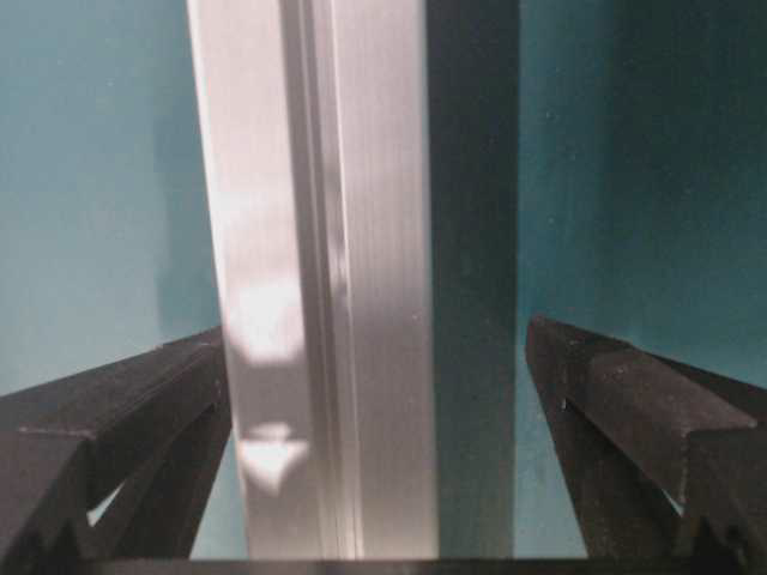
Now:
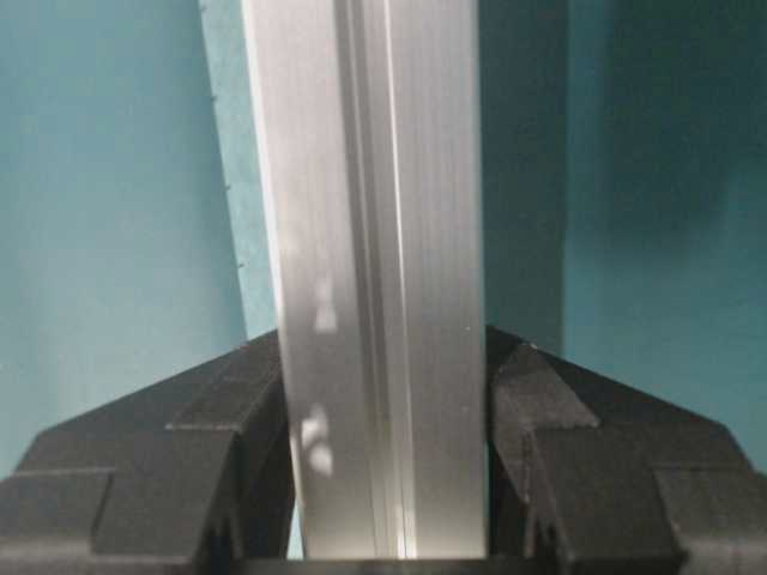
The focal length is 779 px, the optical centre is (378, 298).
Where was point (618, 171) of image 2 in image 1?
[648, 168]
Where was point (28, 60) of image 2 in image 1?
out of view
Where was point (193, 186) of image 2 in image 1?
[169, 171]
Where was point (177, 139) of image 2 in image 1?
[152, 117]
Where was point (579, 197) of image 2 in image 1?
[603, 195]
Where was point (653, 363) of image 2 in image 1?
hidden
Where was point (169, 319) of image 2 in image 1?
[138, 322]
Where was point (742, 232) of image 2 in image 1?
out of view
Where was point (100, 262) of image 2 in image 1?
[60, 256]
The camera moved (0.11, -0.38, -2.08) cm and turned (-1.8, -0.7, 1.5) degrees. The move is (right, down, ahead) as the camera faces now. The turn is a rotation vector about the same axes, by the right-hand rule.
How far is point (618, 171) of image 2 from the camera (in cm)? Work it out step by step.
In image 1: (648, 168)
Lens distortion: small
With the camera's turn undone = (648, 168) rotated by (1.8, 0.7, -1.5) degrees = (656, 135)
Shift in x = 656 - 618 = 38 px
Pixels from centre = 656 - 378 = 278 px
Depth = (focal length * move right - pixels from centre * move ahead) / shift = (779 * 0.11 - 278 * (-2.08)) / 38 = (85.69 - (-578.24)) / 38 = 663.93 / 38 = 17.5 cm
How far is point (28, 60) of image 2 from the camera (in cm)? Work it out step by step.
In image 1: out of view, so can't triangulate
Depth by eye ≈ 16.7 cm
